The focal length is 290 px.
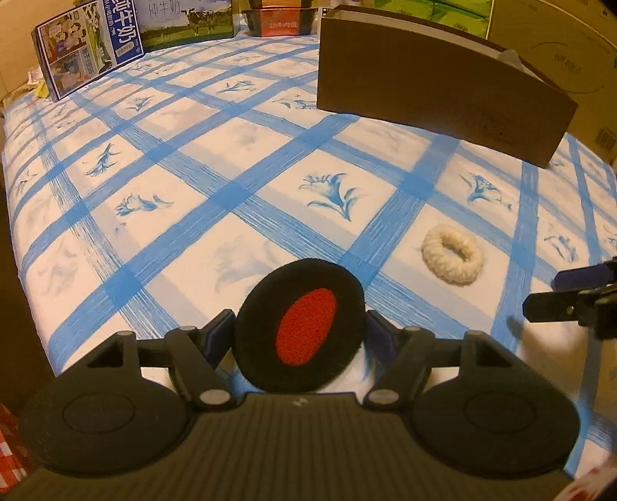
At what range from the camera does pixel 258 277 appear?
0.602 ft

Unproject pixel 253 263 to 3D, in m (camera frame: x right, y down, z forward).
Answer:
(-0.031, 0.012, 0.190)

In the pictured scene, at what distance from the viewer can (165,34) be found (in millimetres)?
572

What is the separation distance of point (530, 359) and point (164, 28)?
957 millimetres

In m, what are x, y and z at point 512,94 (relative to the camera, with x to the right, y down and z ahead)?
(0.248, -0.175, 0.233)

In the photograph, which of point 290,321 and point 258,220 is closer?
point 290,321

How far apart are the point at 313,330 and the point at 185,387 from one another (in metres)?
0.09

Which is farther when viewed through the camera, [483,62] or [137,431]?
[483,62]

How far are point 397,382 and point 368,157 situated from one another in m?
0.23

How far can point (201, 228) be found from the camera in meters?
0.21

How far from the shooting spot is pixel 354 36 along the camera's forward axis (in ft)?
0.79

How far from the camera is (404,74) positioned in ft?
0.86

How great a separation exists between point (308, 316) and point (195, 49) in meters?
0.71

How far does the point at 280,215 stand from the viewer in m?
0.22

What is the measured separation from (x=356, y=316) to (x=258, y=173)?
0.514ft

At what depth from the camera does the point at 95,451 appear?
0.03 metres

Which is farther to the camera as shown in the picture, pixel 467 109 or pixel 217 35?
pixel 217 35

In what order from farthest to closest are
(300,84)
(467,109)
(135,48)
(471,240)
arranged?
(135,48), (300,84), (467,109), (471,240)

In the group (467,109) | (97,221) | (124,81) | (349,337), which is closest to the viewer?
(349,337)

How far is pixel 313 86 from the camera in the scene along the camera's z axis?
368 millimetres

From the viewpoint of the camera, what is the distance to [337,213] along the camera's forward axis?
219mm

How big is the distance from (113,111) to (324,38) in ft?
1.10

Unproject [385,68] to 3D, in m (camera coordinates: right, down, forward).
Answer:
(0.093, -0.192, 0.262)
